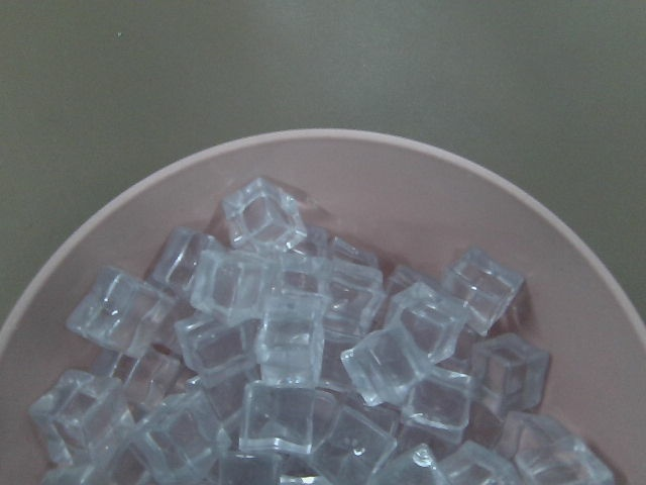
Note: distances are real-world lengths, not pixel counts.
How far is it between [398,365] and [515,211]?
0.073 metres

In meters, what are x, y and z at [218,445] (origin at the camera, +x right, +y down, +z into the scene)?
(-0.038, 0.073, 0.171)

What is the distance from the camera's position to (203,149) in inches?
10.65

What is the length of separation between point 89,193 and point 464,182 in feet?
0.655

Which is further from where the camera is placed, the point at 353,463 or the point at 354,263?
the point at 354,263

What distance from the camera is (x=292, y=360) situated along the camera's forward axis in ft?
0.579

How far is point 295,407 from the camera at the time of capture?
0.175m

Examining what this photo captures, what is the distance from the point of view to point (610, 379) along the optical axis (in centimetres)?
17.0

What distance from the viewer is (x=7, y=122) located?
0.889ft

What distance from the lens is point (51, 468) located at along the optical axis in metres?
0.153

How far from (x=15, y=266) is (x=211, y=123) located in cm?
12.9

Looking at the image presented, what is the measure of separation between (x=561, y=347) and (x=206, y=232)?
0.477 ft

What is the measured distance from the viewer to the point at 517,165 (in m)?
0.276

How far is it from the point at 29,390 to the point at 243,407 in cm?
7.0

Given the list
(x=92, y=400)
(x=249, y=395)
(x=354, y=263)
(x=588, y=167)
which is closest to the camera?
(x=92, y=400)

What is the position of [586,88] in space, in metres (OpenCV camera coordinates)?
(0.167, -0.099, 0.296)

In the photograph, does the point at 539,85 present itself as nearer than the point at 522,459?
No

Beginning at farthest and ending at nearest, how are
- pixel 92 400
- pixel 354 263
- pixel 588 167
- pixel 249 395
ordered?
pixel 588 167
pixel 354 263
pixel 249 395
pixel 92 400

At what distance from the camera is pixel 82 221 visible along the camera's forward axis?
0.831 ft

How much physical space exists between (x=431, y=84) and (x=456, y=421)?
0.202 meters

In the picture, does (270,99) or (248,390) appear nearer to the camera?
(248,390)

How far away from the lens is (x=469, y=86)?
0.293 m

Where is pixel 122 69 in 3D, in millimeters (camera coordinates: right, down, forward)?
(-123, -107, 286)
